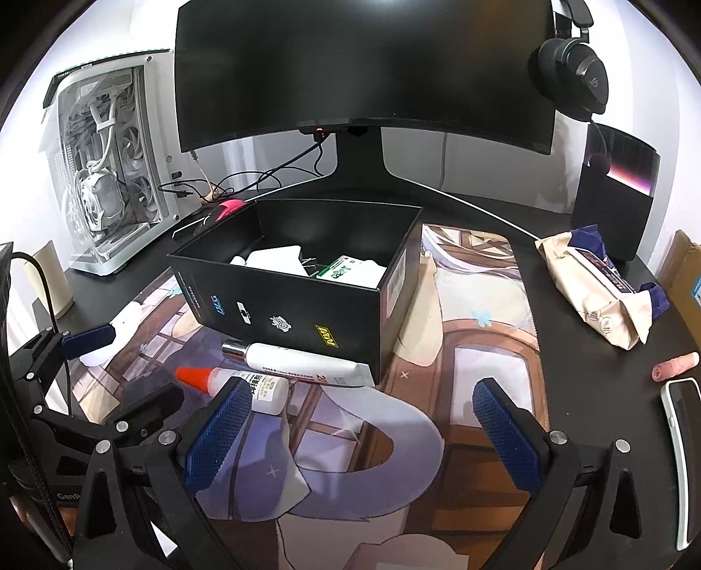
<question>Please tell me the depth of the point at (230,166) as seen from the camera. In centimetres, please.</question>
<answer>60.6</answer>
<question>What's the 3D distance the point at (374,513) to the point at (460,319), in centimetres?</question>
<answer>15.4</answer>
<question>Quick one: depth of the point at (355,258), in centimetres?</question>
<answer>25.0</answer>
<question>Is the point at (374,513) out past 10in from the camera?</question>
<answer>no</answer>
